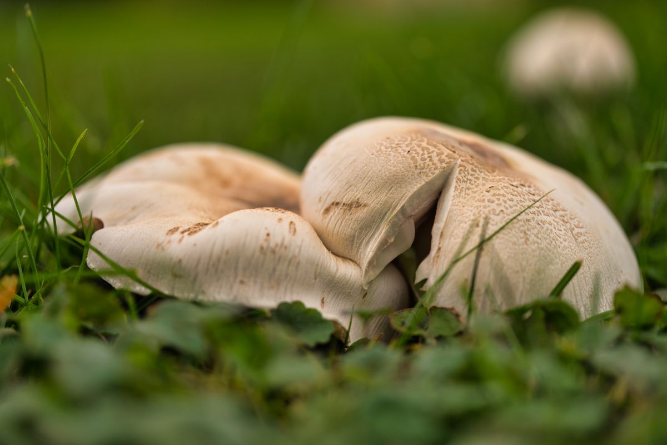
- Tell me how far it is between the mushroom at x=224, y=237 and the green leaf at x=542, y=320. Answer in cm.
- It comes to 8.2 cm.
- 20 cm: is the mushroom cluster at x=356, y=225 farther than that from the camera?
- Yes.
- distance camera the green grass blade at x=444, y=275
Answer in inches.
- Maybe 9.5 in.
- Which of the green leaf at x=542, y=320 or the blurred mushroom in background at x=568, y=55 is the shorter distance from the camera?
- The green leaf is nearer.
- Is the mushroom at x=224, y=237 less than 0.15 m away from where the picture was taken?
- No.
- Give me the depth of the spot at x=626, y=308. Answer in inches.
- I'd say 9.4 in.
